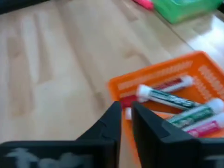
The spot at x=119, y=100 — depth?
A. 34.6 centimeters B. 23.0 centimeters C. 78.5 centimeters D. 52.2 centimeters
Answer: B.
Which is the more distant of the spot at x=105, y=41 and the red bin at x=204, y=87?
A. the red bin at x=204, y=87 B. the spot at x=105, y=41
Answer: B.
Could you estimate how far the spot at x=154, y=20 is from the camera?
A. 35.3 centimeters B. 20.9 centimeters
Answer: A.
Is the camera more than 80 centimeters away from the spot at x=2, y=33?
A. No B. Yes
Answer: A.
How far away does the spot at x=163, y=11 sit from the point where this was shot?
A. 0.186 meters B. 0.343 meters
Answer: B.
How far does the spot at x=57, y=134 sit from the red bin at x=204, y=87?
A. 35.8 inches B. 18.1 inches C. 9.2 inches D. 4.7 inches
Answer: C.
